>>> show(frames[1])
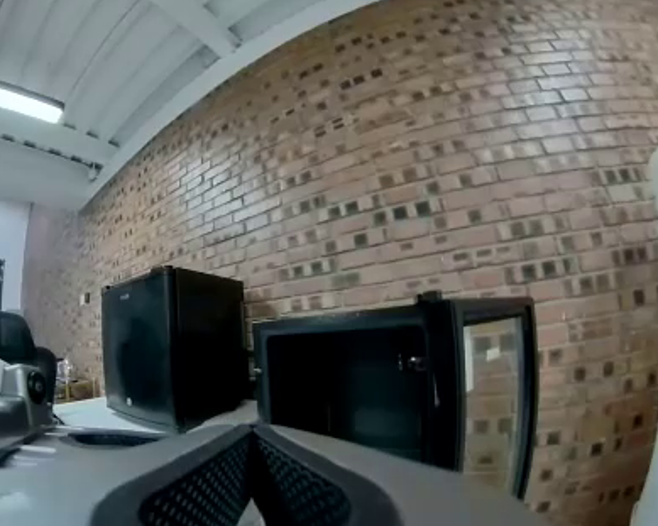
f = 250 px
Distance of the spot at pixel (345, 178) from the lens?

Roughly 89 centimetres.

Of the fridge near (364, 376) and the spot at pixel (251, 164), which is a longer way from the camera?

The spot at pixel (251, 164) is further.

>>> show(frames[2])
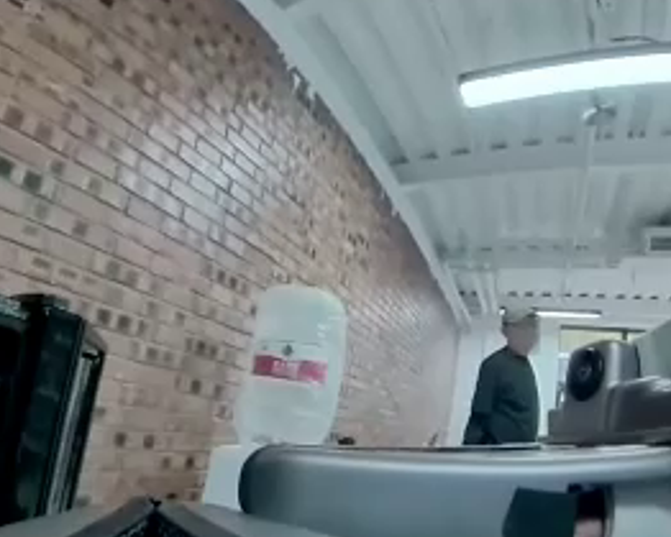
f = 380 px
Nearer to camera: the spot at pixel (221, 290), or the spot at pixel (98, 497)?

the spot at pixel (98, 497)

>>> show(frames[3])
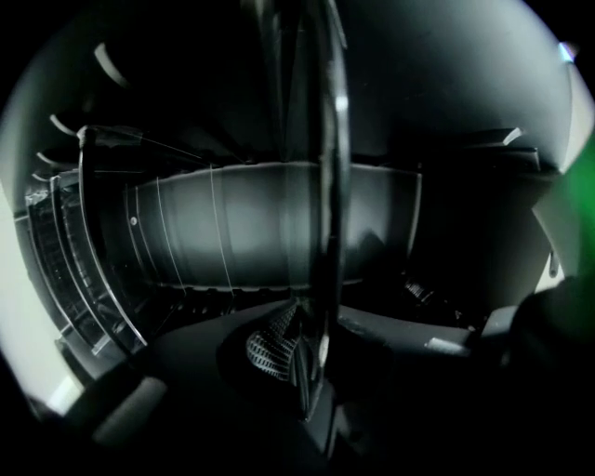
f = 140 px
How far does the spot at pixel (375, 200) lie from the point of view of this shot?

Looks like 27 centimetres.

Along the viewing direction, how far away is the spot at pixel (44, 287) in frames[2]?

Roughly 63 centimetres.

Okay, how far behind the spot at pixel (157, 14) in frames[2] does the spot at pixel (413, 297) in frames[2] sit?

The spot at pixel (413, 297) in frames[2] is farther by 235 centimetres.

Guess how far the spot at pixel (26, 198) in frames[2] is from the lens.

I'd say 60 centimetres.

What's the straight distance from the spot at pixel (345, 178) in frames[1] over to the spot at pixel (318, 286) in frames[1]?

Somewhere around 38 centimetres.

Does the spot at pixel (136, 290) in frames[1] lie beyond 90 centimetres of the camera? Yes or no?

No.

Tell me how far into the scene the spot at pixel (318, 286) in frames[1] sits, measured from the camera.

I'd estimate 86 centimetres.

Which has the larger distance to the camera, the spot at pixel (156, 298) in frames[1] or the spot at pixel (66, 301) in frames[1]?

The spot at pixel (66, 301) in frames[1], I'd say.

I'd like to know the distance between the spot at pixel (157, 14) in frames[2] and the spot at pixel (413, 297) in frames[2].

I'd say 276 centimetres.

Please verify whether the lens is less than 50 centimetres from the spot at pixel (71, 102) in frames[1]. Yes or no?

No.

